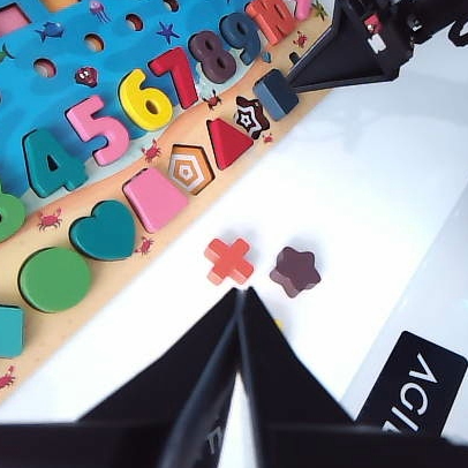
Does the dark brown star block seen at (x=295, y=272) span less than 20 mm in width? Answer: no
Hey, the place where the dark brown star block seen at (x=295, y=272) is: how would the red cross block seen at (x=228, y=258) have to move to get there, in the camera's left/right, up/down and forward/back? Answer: 51 mm to the right / 12 mm down / 18 mm forward
